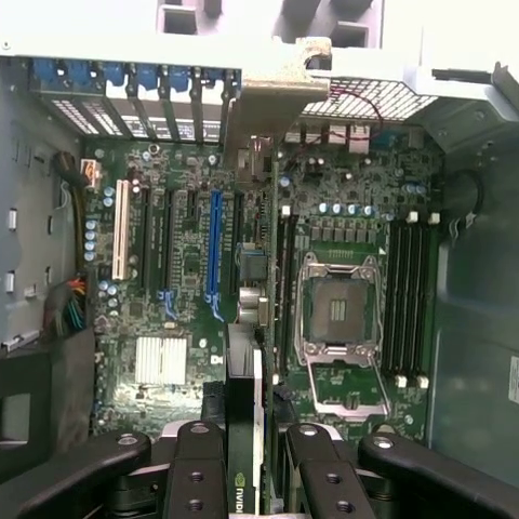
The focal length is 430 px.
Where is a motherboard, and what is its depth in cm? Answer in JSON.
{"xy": [180, 237], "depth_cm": 38.2}
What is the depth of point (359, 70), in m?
0.233
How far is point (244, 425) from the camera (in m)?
0.125
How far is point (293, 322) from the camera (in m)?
0.386
